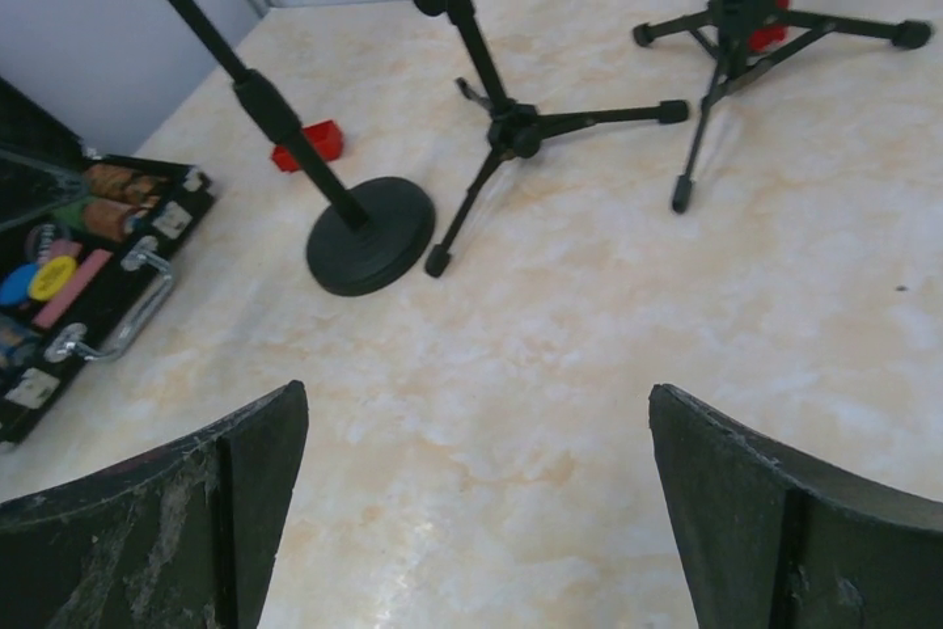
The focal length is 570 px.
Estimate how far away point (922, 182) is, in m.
0.31
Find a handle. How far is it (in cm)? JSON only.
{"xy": [66, 346], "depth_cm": 46.9}
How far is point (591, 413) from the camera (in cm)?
30.8
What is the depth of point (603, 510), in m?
0.28
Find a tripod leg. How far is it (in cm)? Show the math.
Position in the image: (436, 262)
Edge pixels: (430, 274), (498, 151)
Apparent span = √((498 - 430)² + (274 - 151)²) = 141 px
Actual span ≈ 10.3 cm
Distance from the camera = focal length · actual span / apparent span = 570 · 10.3 / 141 = 41.6 cm
